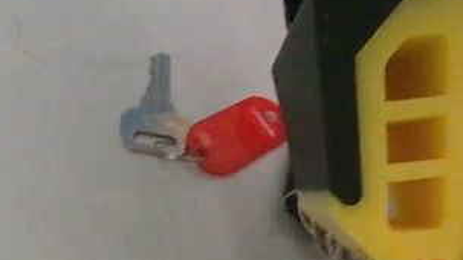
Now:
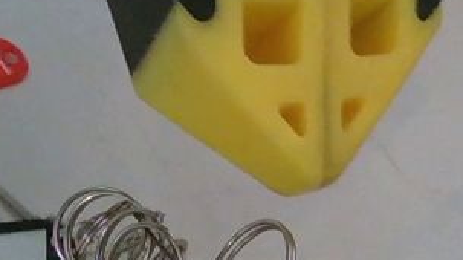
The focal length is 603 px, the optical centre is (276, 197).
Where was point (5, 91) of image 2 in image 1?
[273, 155]
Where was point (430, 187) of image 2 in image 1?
out of view
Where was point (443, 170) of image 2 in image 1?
out of view
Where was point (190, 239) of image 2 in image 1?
out of view
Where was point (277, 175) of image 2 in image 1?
moved
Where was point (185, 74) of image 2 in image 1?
moved
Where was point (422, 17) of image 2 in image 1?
moved
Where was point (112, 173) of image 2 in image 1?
hidden
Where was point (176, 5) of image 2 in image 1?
moved
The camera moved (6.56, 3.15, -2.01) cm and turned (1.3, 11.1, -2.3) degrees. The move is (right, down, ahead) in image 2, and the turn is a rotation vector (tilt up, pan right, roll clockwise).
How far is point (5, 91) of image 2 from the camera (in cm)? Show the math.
Same point in image 1: (273, 155)
Lens distortion: small
With the camera's turn undone = (273, 155) rotated by (-1.3, -11.1, 2.3) degrees = (156, 166)
Shift in x = 156 - 5 = 151 px
Pixels from centre = 156 - 276 = -120 px
Depth = (focal length * move right - pixels from centre * move ahead) / shift = (603 * 6.56 - (-120) * (-2.01)) / 151 = (3955.68 - 241.2) / 151 = 3714.48 / 151 = 24.6 cm
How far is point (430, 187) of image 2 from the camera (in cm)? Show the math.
Same point in image 1: out of view, so can't triangulate
Depth by eye: about 37.8 cm
